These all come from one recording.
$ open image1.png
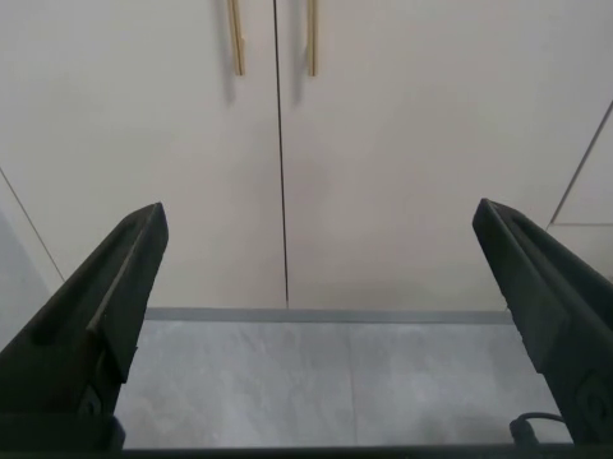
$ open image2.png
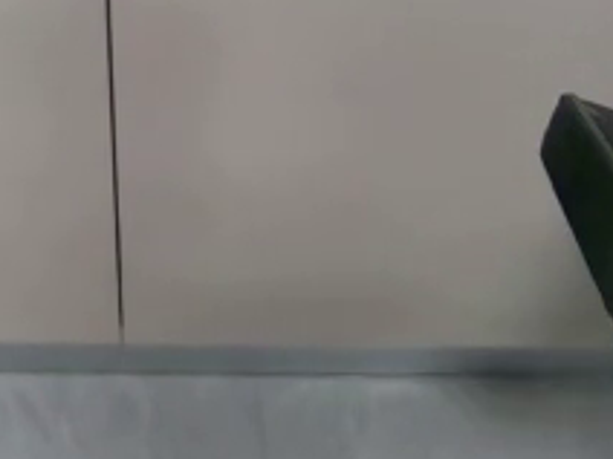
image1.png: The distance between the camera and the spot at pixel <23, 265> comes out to 66.4 cm.
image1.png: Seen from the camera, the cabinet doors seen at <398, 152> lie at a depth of 55.5 cm.
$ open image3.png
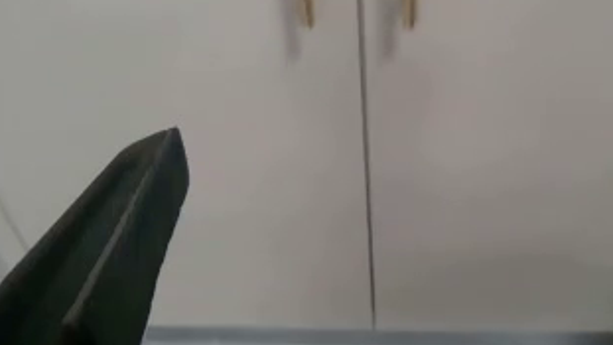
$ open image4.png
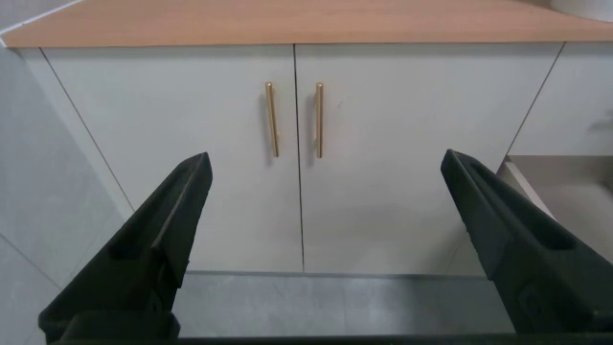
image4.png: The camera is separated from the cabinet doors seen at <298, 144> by 59.2 cm.
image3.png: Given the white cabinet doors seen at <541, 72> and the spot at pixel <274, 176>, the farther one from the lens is the spot at pixel <274, 176>.
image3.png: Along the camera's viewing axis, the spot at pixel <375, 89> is 57.4 cm out.
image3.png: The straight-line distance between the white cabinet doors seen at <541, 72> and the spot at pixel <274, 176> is 27.6 cm.
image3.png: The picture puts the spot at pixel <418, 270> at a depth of 72.6 cm.
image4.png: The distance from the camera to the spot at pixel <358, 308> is 92.8 cm.
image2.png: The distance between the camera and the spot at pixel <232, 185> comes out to 65.1 cm.
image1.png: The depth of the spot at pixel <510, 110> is 51.7 cm.
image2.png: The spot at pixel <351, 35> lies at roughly 57.7 cm from the camera.
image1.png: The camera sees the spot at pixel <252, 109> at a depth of 51.4 cm.
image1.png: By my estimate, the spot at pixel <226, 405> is 74.2 cm from the camera.
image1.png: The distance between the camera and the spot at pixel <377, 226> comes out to 63.8 cm.
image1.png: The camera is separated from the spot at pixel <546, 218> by 63.0 cm.
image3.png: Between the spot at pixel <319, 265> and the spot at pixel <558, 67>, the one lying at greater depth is the spot at pixel <319, 265>.
